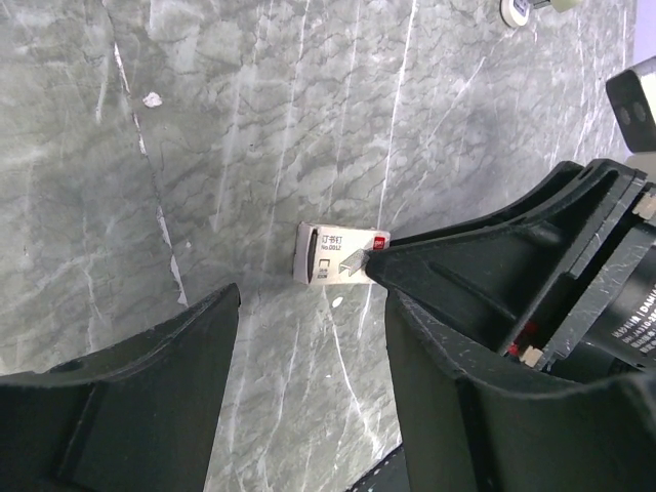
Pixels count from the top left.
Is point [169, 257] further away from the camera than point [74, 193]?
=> Yes
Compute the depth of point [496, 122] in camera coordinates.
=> Maybe 0.319 m.
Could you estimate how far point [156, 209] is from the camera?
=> The camera is 0.168 m from point [156, 209].
